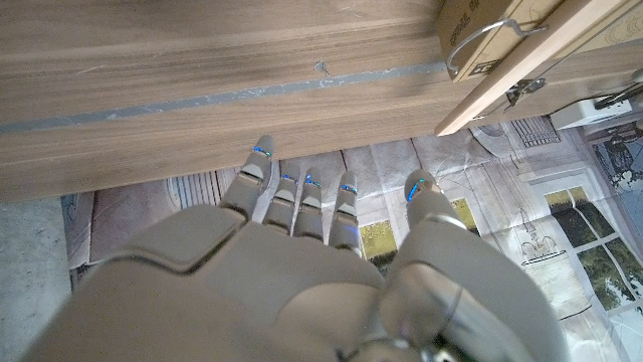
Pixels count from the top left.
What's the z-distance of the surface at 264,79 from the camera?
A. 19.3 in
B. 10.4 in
B
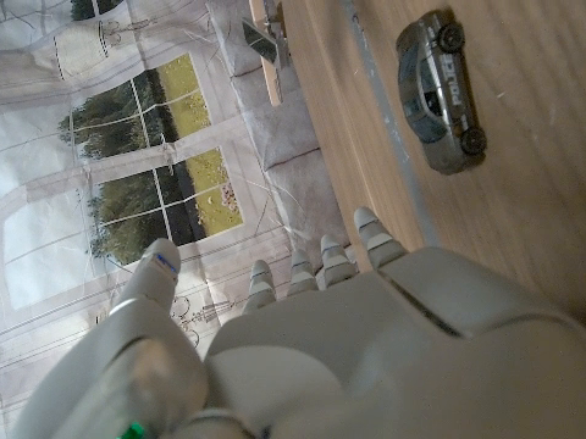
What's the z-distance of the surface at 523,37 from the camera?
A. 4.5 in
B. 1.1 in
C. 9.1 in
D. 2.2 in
A
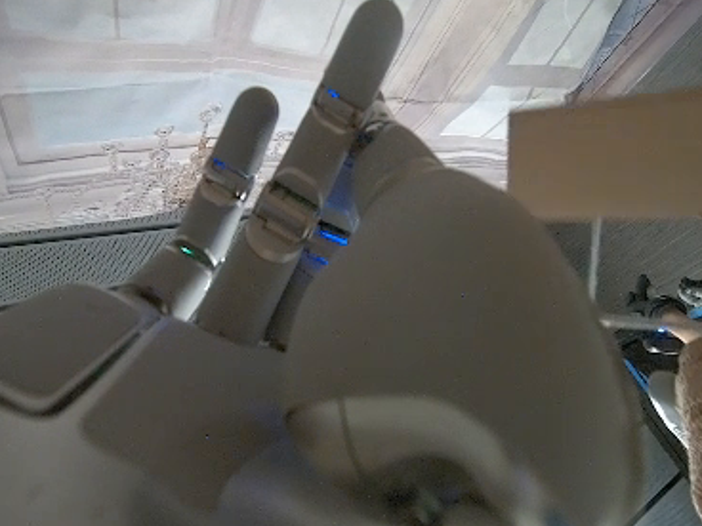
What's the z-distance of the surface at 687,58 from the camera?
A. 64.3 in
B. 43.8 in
A
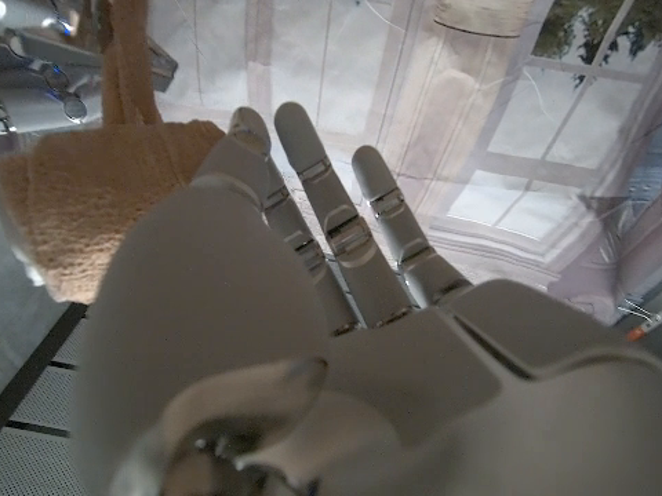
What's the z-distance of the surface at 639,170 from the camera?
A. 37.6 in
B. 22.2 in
B
